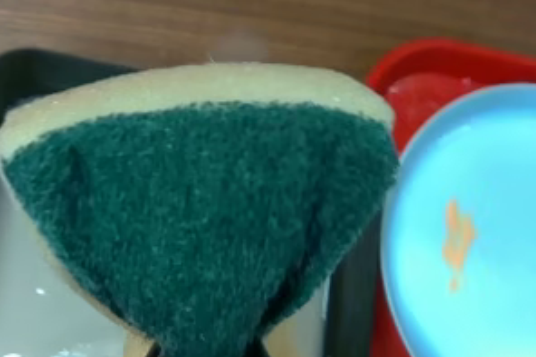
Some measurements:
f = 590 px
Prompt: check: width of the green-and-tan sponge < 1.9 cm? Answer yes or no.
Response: No

